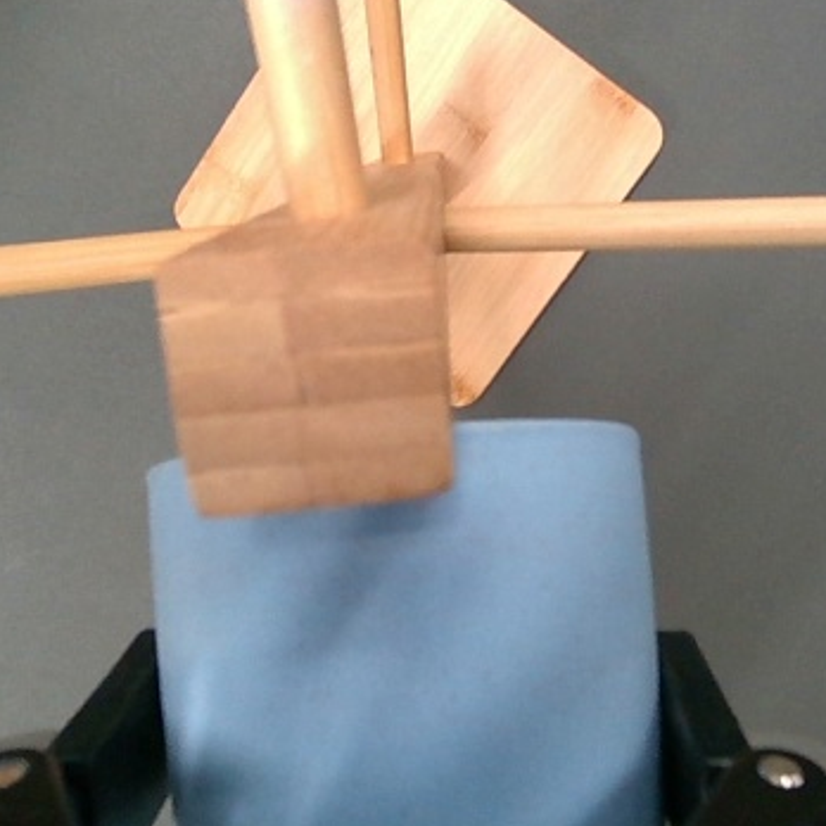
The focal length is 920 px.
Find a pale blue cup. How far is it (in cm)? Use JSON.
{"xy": [414, 689], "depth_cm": 11.9}
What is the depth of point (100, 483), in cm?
45.1
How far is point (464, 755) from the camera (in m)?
0.12
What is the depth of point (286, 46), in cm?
9.9
